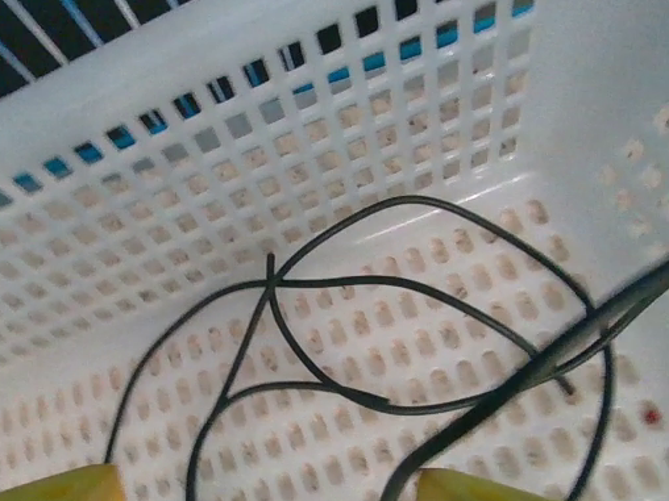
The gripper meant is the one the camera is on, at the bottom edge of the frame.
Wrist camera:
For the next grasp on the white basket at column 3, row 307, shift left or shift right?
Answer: left
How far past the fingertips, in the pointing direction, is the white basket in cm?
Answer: 10.3
